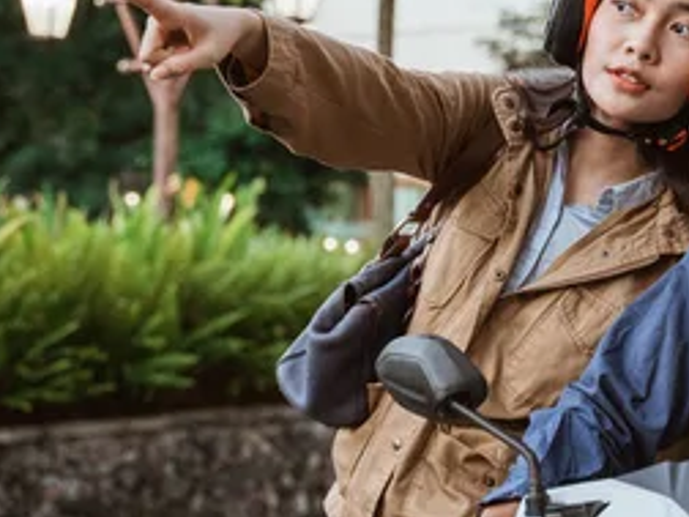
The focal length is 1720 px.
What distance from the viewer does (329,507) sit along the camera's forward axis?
3.10 metres

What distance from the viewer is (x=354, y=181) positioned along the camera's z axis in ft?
137

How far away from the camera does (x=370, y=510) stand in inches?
114

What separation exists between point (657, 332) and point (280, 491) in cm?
672

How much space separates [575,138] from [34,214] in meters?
6.04

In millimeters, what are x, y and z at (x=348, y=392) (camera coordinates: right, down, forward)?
(8, 232, 3020)

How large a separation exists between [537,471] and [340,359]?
1115 millimetres

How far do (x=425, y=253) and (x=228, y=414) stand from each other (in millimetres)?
5689

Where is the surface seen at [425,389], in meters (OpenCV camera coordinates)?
(0.09, 0.15, 2.04)

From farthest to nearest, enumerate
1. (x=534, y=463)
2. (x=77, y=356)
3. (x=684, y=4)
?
(x=77, y=356), (x=684, y=4), (x=534, y=463)

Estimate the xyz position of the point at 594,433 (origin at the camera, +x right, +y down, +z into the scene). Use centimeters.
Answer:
(34, 24, 232)

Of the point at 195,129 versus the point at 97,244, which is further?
the point at 195,129

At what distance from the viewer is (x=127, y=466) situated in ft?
27.2

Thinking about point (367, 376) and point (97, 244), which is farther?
point (97, 244)

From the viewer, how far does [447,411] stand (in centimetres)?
204

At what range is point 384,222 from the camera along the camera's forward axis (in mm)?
11094

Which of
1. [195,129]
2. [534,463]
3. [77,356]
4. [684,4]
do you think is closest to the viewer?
[534,463]

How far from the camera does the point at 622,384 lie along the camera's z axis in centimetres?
242

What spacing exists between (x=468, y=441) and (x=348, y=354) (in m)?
0.30

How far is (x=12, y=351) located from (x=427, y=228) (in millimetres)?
5152

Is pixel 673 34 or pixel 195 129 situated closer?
pixel 673 34

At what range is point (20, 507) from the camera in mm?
7906

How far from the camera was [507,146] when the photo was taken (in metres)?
3.01
